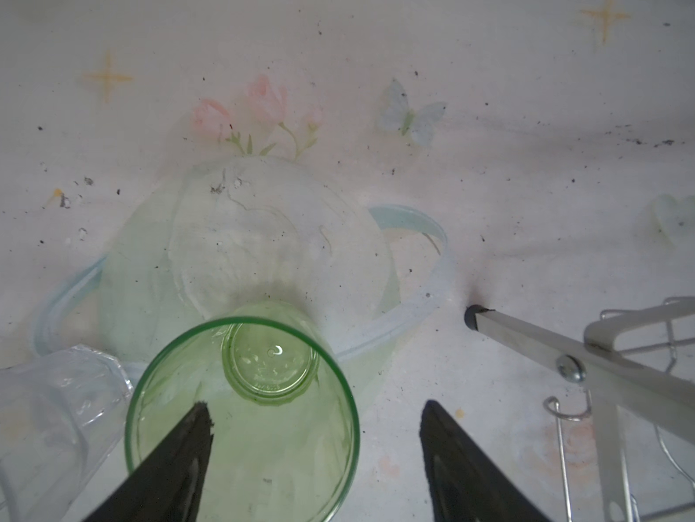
### What distance separates the surface at <74, 27> from the camera in cm? A rough figure will do.
About 17 cm

### which of the surface at <23, 408> and the surface at <611, 295> does the camera see from farther away
The surface at <611, 295>

### What is the distance between the camera and the surface at <601, 54> in cm? A rough figure will do.
About 21 cm

### what is distance of the surface at <3, 454> to the camera
Use cm. A rough figure will do.
About 10 cm

### Compute the depth of the surface at <143, 202> in camera coordinates. Use cm. A rough figure will do.
About 18 cm

### In this picture, how far from the camera is the surface at <253, 268> in cm? A rough figure will do.
About 19 cm

### How far do you reckon the surface at <611, 295> is from the surface at <74, 27> in cm? A rough figure will do.
About 39 cm

